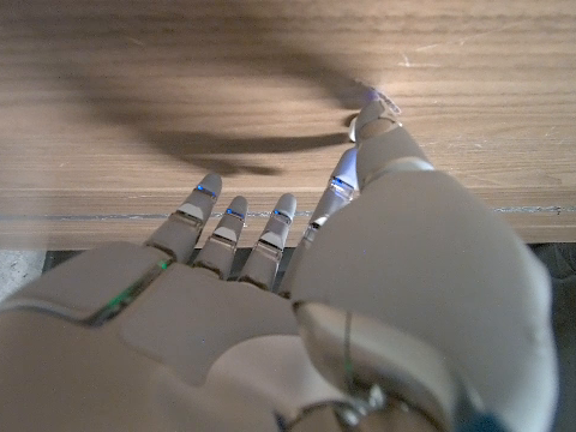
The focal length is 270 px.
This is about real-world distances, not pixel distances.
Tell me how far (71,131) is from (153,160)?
4.6 cm

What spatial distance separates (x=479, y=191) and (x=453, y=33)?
0.21 metres

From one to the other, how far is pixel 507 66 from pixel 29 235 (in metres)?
0.55

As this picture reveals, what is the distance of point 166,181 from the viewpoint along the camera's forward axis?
211 millimetres

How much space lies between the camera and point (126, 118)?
133mm

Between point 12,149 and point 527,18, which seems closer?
point 527,18

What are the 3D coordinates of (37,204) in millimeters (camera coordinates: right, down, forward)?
(-251, -11, 248)

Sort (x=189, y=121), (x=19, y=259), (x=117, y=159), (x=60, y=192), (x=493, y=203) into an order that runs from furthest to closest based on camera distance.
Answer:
(x=19, y=259)
(x=493, y=203)
(x=60, y=192)
(x=117, y=159)
(x=189, y=121)

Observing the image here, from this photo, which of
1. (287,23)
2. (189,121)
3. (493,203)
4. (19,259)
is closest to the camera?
(287,23)

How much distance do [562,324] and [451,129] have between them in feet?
2.54

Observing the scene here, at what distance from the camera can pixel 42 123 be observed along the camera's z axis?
5.18 inches

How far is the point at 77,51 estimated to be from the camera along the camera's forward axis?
9.5 centimetres

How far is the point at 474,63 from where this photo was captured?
4.61 inches

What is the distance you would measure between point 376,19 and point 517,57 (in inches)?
2.56

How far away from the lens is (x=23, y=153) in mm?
156

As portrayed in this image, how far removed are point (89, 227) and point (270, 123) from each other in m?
0.33

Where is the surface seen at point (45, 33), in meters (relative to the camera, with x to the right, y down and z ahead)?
(-0.084, -0.058, 0.088)

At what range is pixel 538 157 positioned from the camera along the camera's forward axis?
0.21 m

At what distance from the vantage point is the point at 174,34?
93 millimetres

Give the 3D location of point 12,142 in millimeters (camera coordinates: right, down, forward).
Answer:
(-162, -40, 146)

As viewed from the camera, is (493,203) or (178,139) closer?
(178,139)

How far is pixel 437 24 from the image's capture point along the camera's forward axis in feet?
0.33
